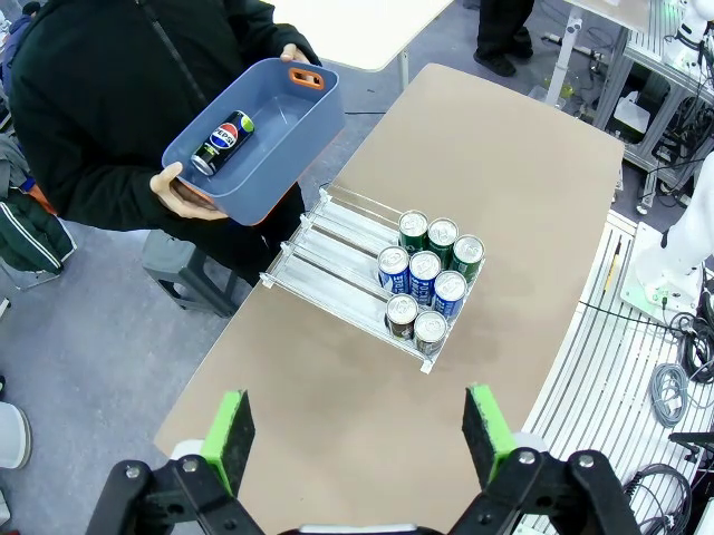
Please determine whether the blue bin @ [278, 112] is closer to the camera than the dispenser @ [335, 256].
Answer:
Yes
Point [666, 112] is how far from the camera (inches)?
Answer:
Around 53.2 inches
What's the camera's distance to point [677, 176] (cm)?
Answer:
Around 158.9 centimeters
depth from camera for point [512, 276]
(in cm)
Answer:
Around 76.1 centimeters
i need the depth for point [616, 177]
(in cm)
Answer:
Around 82.0 centimeters
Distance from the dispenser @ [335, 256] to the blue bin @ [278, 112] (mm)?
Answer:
Around 311 millimeters
